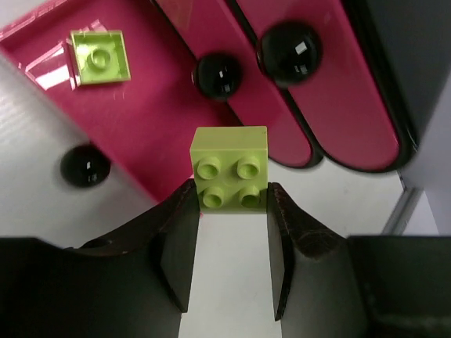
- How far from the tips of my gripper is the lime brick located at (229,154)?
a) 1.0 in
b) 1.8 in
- a) 1.0 in
